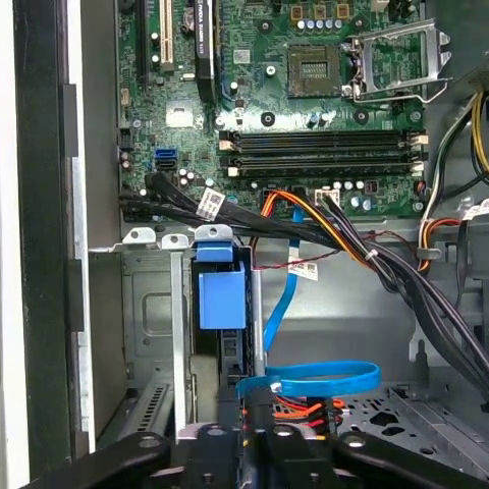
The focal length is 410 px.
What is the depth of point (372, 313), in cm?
34.4
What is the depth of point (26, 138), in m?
0.170
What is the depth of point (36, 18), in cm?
16.9
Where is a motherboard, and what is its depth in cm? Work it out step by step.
Pixel: (237, 107)
Opposite edges: (120, 109), (422, 109)
Size in the image = 422 - 120 = 302 px
Real size ≈ 24.4 cm
Distance from the camera = focal length × real size / size in the image = 410 × 24.4 / 302 = 33.1 cm
